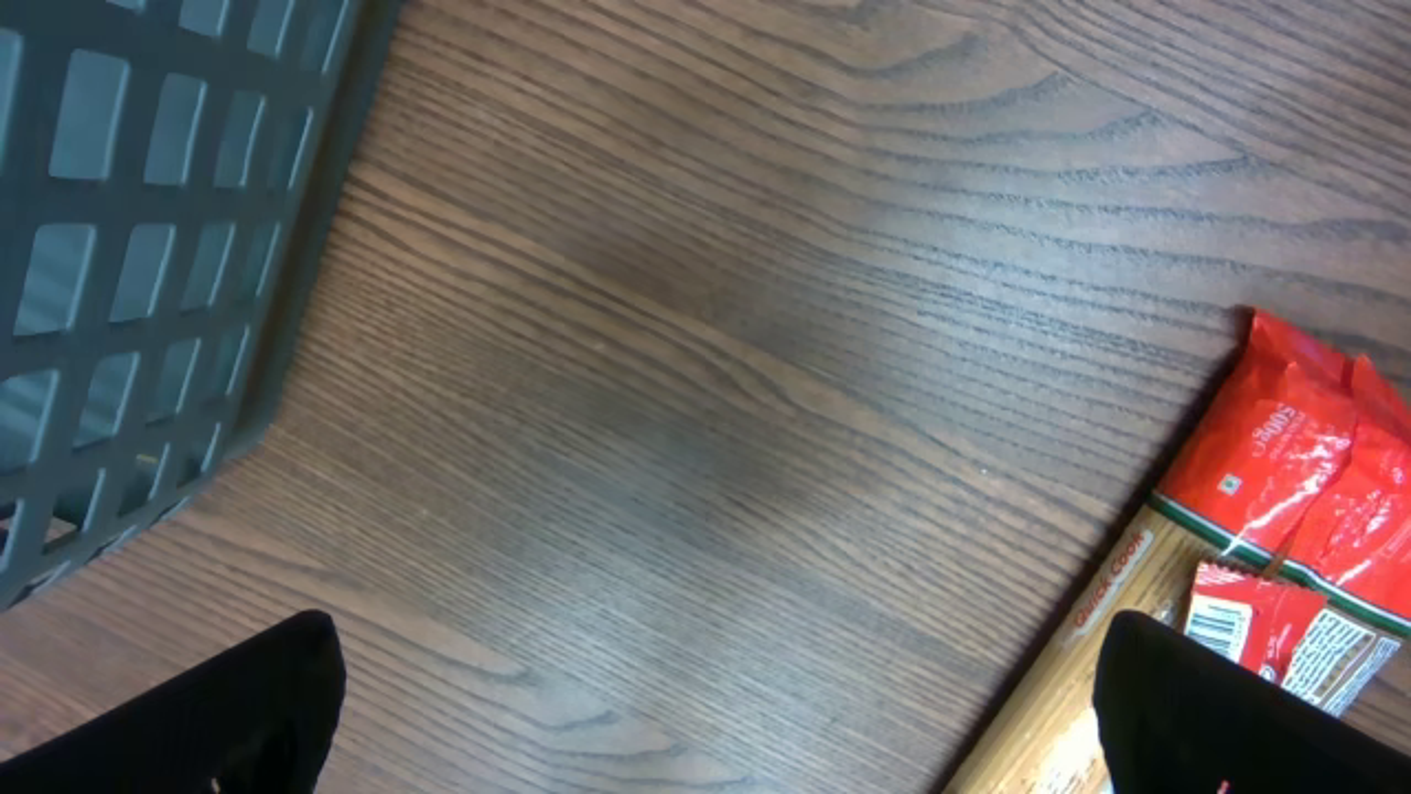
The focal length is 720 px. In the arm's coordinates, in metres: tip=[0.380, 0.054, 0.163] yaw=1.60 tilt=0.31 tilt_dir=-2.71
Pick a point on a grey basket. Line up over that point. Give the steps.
Grey basket: pixel (184, 102)
Spot straight below the gripper: (764, 410)
Offset right in the image ≈ -0.132 m
Offset up in the image ≈ 0.088 m
Image right, in the arm's axes = (cos(yaw), sin(yaw)) = (cos(1.60), sin(1.60)) = (-0.029, 1.000)
Image up, in the arm's axes = (-sin(yaw), cos(yaw)) = (-1.000, -0.029)
Move = offset right × image right + offset up × image up = -0.132 × (-0.029, 1.000) + 0.088 × (-1.000, -0.029) = (-0.084, -0.135) m
Goal = tip + move = (0.380, 0.054) + (-0.084, -0.135) = (0.296, -0.081) m
Distance to move = √((-0.084)² + (-0.135)²) = 0.159 m
Lined up before the move (within 0.02 m)? 0.159 ≥ 0.02, so no
